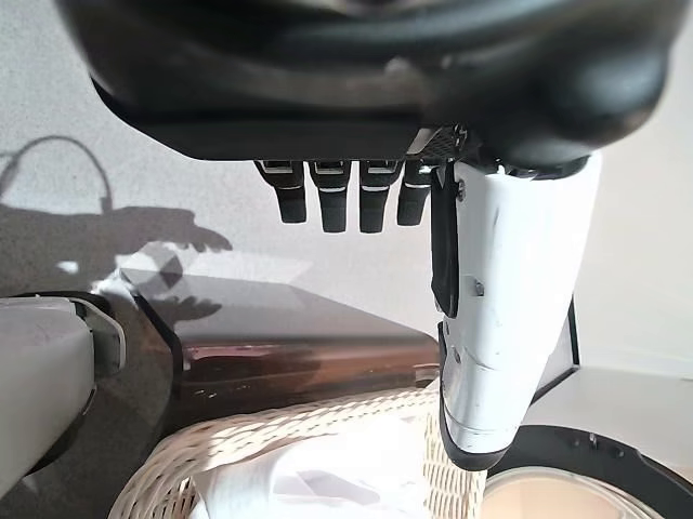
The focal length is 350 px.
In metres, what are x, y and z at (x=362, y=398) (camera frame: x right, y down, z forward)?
(0.003, 0.104, 0.251)

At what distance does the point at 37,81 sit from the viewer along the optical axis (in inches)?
17.57

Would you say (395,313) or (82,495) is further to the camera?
(395,313)

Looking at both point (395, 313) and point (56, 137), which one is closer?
point (56, 137)

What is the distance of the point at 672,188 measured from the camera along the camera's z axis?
1.19 m

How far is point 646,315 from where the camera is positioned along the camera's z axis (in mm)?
1309

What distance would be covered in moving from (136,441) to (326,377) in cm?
38.3

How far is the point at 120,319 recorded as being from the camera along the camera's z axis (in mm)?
492

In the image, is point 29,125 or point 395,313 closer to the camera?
point 29,125

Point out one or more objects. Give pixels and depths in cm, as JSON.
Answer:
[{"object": "white cloth", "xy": [324, 480], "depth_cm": 20.3}, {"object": "dark brown stand", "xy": [302, 345], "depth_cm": 28.4}]

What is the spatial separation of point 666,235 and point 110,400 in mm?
1628

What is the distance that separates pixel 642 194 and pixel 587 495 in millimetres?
1224

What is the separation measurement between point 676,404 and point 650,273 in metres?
0.47

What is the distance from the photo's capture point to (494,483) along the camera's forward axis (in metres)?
0.45

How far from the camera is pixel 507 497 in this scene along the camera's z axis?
445mm

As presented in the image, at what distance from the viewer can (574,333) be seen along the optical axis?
1500 mm

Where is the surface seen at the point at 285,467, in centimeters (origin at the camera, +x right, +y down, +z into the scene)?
(-3.8, 11.1, 18.1)

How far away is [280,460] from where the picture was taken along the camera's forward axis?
180 millimetres
